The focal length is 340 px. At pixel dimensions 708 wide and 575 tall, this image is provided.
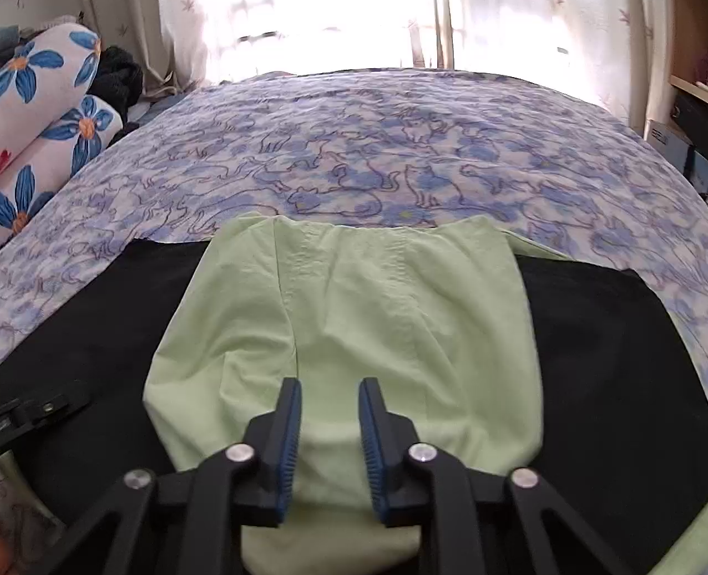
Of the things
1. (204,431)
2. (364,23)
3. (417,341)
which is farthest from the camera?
(364,23)

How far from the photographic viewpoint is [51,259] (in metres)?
0.358

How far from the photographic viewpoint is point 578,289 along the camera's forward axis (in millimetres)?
245

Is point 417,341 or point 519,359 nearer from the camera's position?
point 519,359

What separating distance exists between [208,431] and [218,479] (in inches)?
4.21

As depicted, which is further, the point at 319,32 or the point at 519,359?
the point at 319,32

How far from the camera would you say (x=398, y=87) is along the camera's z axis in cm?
76.9

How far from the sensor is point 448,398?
177 millimetres

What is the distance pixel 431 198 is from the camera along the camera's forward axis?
0.381 m

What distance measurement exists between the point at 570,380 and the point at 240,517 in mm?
208

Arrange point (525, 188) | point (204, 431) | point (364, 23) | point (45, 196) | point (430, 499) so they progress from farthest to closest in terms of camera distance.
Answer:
point (364, 23) > point (45, 196) > point (525, 188) > point (204, 431) > point (430, 499)

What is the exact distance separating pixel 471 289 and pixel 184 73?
1409mm

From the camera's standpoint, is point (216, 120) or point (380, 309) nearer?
point (380, 309)

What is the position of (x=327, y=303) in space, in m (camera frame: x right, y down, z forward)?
(-0.018, 0.011, 0.234)

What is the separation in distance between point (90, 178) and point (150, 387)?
661 mm

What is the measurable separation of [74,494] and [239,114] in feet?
2.517

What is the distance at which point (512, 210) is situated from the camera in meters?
0.361

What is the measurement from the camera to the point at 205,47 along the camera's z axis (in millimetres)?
1012

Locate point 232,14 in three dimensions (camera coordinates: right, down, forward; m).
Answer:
(-0.441, -1.070, 0.940)

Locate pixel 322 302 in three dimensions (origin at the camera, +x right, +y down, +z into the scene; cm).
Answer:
(-2.2, 1.0, 23.4)

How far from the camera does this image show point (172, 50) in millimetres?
948

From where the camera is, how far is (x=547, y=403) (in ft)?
0.572

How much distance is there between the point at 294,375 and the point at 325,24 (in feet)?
4.246
